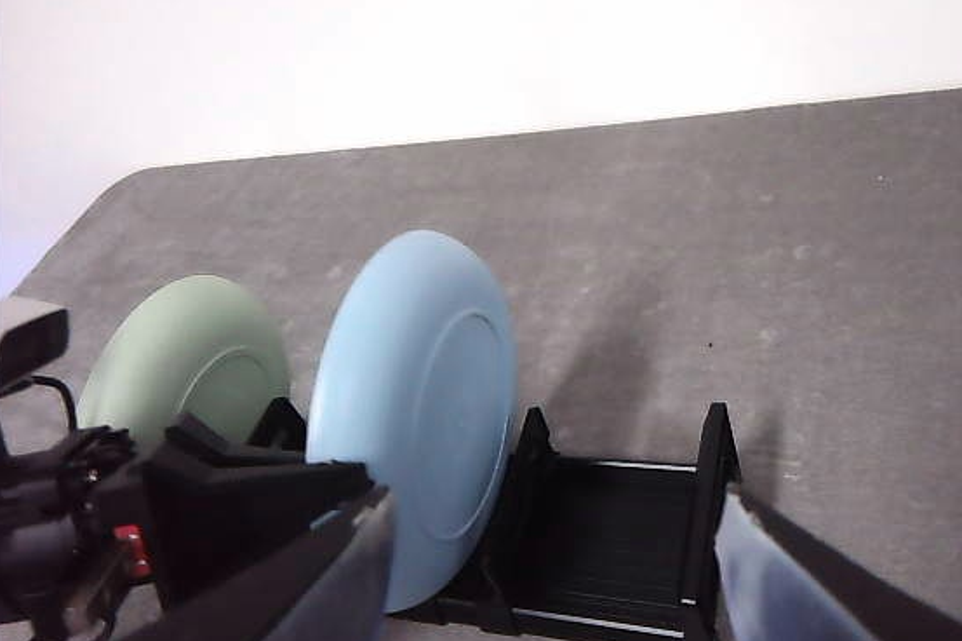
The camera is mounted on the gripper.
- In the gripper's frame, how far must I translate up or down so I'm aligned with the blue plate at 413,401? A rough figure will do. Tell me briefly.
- You'd move 0.07 m down.
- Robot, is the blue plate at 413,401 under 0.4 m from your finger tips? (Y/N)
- Y
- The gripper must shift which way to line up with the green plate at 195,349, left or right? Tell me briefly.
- Confirmed: left.
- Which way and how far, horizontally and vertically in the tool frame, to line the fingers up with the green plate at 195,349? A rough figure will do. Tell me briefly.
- The gripper should go 0.21 m left and 0.09 m down.
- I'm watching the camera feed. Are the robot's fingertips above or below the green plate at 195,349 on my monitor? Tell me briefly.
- In the picture, the robot's fingertips are below the green plate at 195,349.
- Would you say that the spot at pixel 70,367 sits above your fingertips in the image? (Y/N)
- Y.
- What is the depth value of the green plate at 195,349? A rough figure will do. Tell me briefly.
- It's 0.45 m away.
